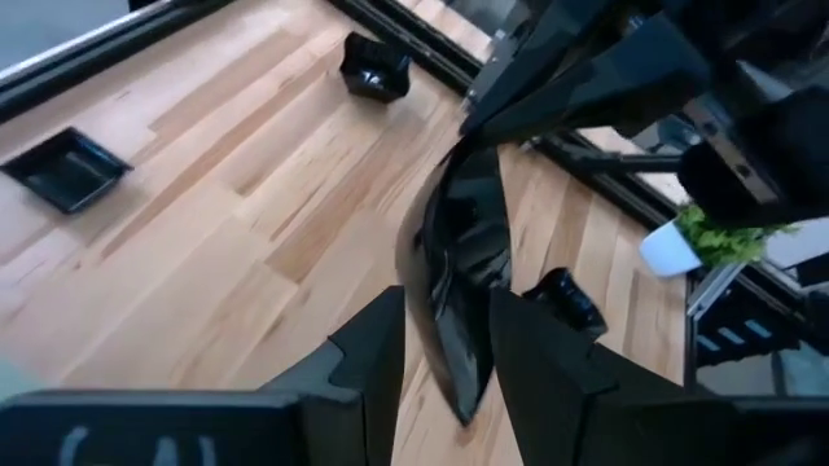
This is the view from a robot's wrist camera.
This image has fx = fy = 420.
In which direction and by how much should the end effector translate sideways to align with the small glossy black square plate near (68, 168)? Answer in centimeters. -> The side-to-side move that centers the gripper on the small glossy black square plate near (68, 168) is 29.7cm left.
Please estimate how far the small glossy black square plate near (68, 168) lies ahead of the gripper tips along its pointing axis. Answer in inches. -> The remaining forward travel before the fingers are even with the small glossy black square plate near (68, 168) is 9.5in.
